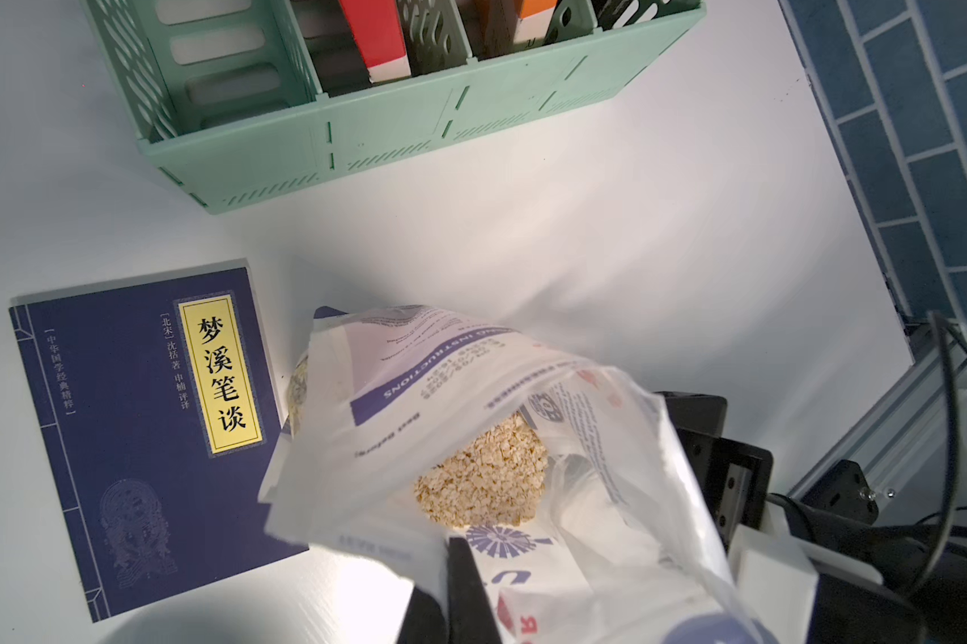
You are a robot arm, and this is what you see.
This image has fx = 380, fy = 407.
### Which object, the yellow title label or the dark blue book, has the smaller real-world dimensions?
yellow title label

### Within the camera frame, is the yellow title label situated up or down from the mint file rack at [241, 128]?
down

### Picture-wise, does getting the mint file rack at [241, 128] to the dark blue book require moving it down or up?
down

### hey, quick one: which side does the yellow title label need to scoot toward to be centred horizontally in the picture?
right

